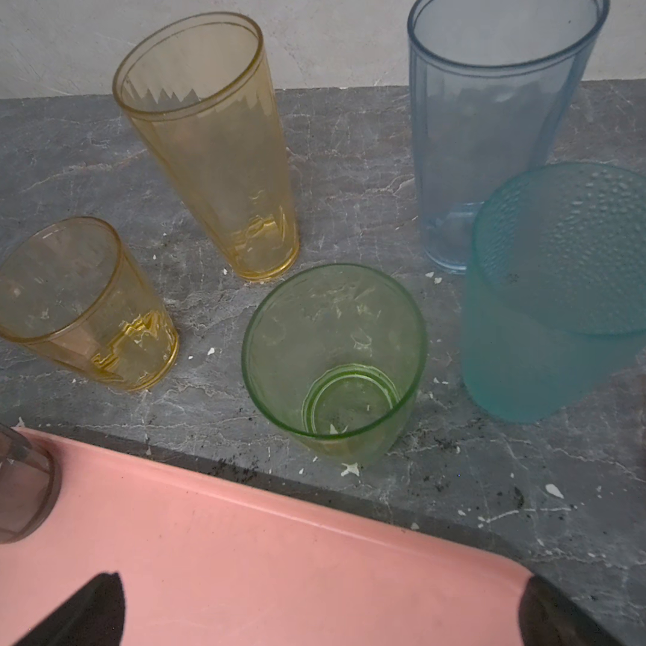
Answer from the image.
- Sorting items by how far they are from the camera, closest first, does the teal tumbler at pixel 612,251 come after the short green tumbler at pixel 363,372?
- No.
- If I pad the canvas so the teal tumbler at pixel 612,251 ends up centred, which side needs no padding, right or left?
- Left.
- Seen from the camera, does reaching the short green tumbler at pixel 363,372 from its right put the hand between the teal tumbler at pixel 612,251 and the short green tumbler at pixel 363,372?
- Yes.
